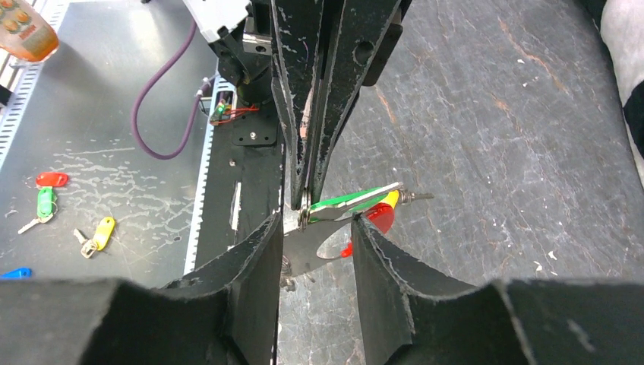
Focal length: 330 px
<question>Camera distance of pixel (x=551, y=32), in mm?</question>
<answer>548 millimeters.</answer>
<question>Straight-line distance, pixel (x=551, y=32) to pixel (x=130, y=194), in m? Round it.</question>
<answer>0.73 meters.</answer>
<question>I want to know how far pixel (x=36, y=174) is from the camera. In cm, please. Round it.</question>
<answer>52 centimeters.</answer>
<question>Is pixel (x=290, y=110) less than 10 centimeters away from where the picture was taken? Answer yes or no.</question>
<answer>No.</answer>
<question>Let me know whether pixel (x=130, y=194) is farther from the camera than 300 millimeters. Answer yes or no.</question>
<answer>Yes.</answer>
